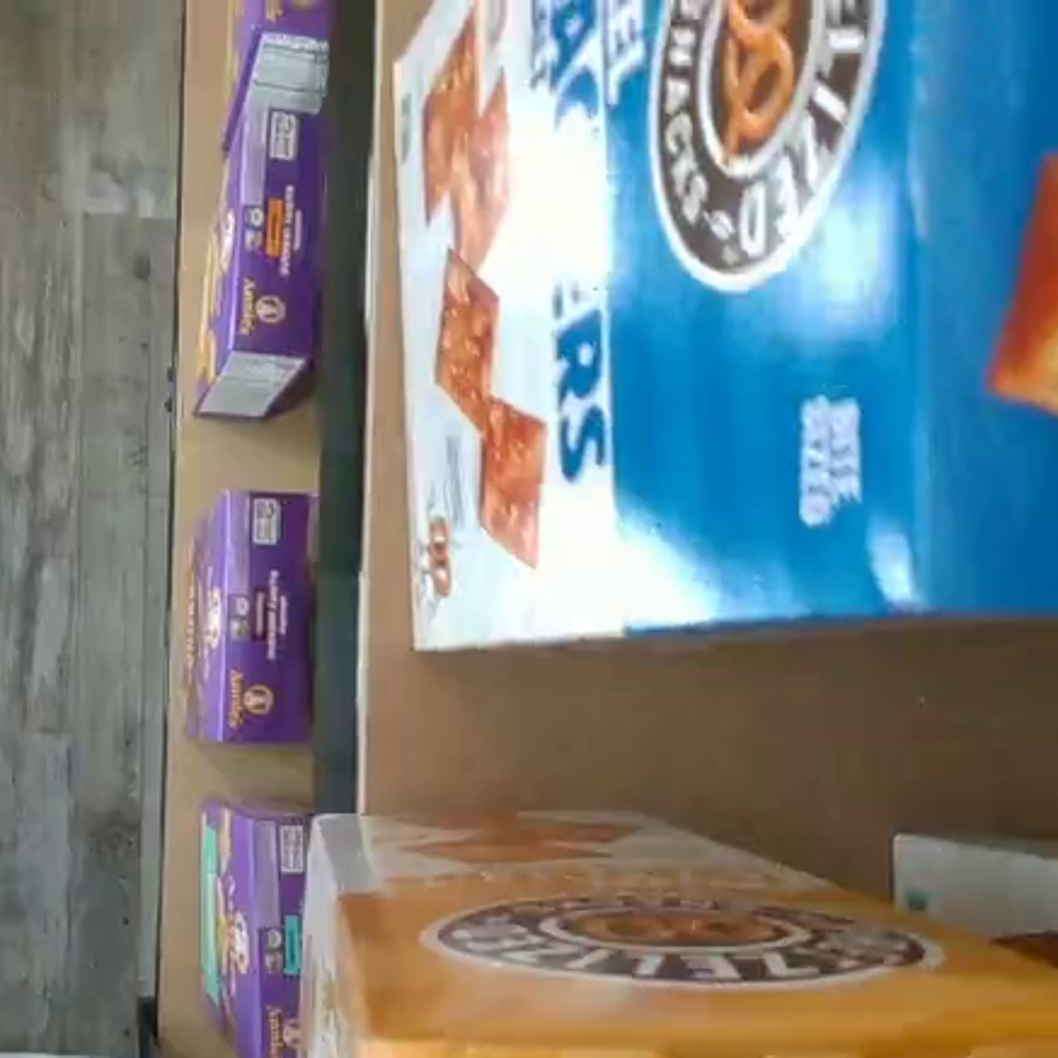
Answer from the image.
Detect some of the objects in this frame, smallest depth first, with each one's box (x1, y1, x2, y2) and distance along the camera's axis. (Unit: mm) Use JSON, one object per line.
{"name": "purple snack box", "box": [184, 491, 315, 743], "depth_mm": 795}
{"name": "purple snack box", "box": [196, 107, 322, 419], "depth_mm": 806}

